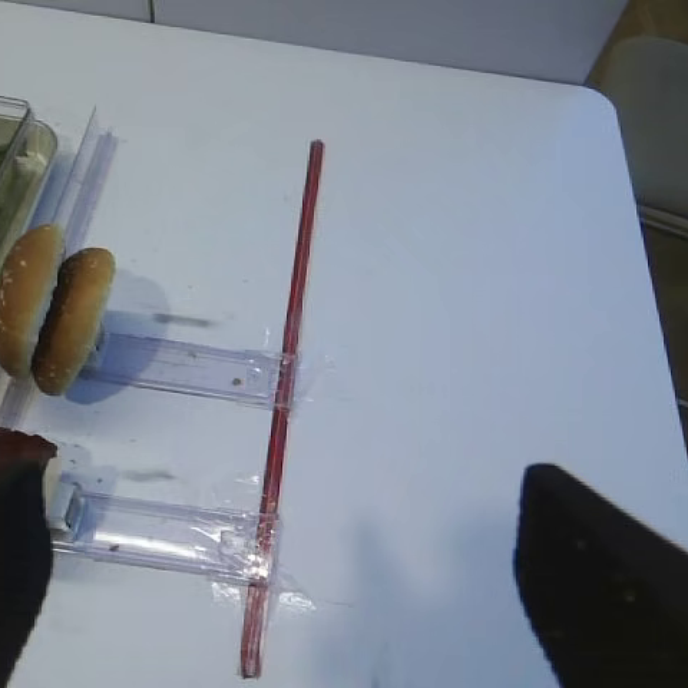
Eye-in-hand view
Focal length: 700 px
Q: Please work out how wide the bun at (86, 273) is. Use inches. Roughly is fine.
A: around 1 in
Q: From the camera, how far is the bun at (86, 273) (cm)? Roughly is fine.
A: around 40 cm
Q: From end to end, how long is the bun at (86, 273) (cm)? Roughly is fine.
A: around 9 cm
